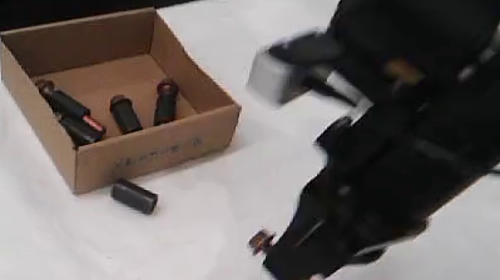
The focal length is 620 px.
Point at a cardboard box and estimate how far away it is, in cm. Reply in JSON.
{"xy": [167, 153], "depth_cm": 49.9}
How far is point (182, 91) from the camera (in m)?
0.573
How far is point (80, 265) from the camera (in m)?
0.438
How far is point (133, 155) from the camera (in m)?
0.475
